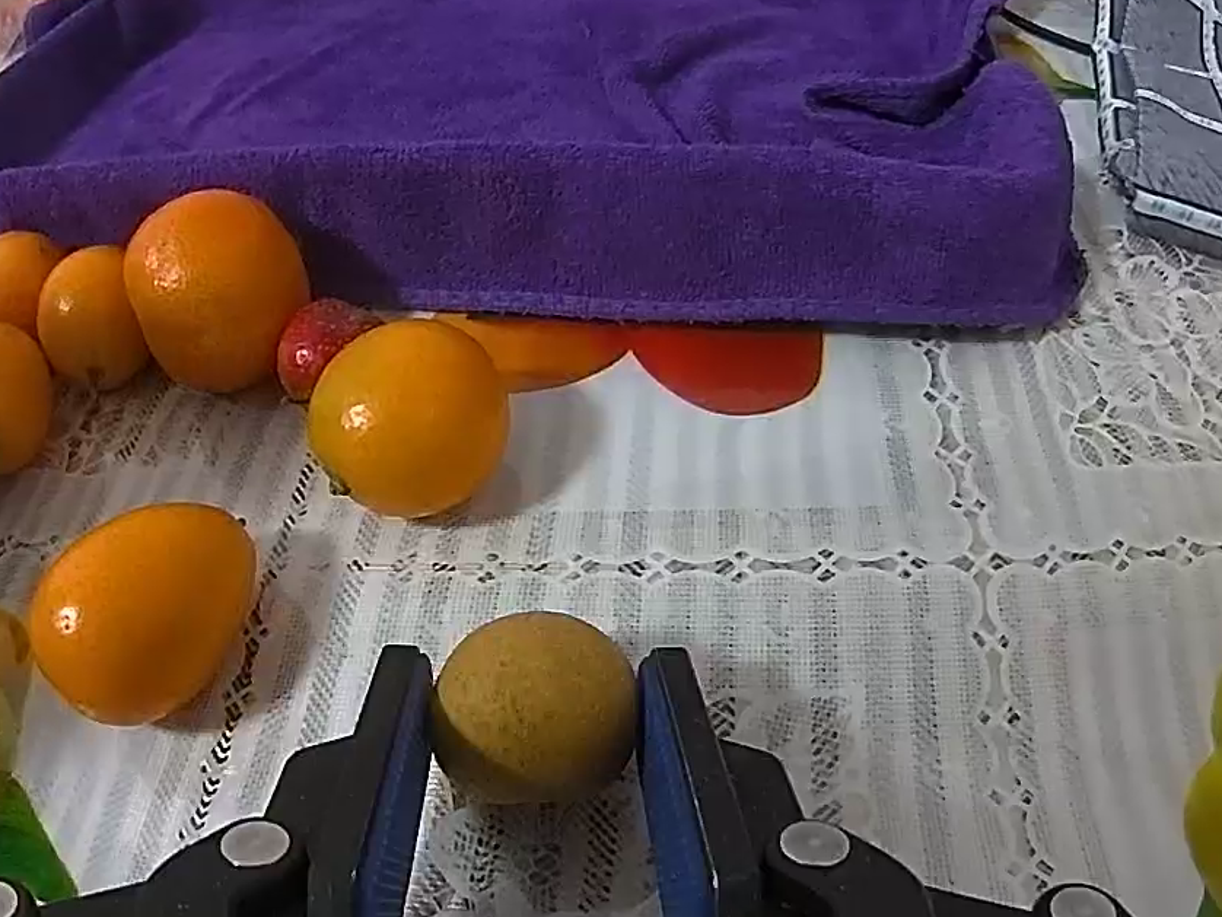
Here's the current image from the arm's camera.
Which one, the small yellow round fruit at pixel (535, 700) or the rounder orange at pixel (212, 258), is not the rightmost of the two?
the rounder orange
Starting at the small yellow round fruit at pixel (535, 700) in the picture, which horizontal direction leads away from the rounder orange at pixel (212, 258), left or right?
right
